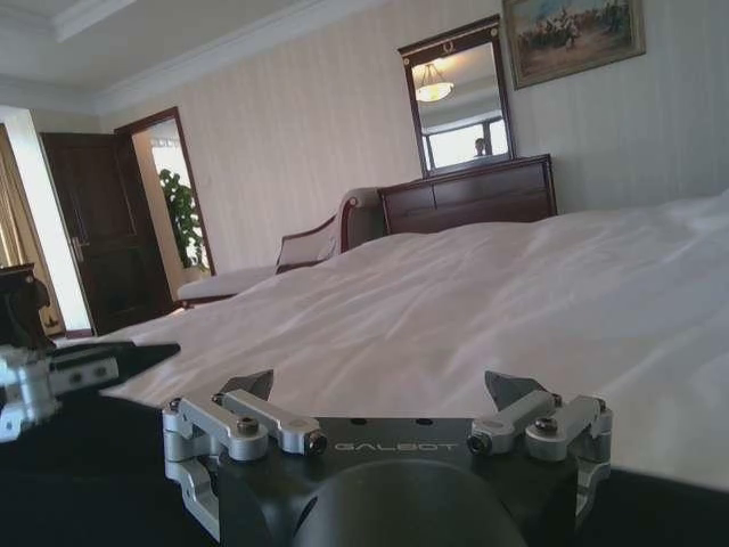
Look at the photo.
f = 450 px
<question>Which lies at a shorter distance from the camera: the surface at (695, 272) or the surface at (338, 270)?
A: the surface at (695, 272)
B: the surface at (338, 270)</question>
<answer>A</answer>
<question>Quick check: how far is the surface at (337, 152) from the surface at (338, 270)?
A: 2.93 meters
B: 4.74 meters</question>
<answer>A</answer>
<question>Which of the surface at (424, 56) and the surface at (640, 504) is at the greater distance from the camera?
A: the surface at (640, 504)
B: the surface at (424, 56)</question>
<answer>B</answer>
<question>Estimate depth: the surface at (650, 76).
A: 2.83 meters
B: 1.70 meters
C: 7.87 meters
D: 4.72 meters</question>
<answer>A</answer>
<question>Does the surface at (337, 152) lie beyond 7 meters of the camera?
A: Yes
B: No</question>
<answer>B</answer>
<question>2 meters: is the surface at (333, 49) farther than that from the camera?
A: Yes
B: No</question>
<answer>A</answer>
